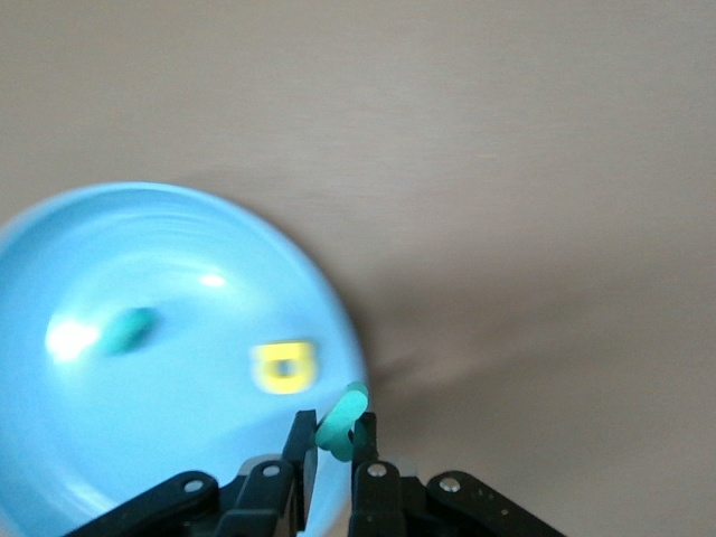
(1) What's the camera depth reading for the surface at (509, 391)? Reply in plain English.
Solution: That's 20.7 cm.
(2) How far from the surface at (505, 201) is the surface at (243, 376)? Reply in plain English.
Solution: About 15.0 cm.
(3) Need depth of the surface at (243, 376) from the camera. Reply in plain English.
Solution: 21.3 cm.
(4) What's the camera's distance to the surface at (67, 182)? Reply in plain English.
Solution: It's 21.7 cm away.
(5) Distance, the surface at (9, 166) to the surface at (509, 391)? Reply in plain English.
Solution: Approximately 27.4 cm.
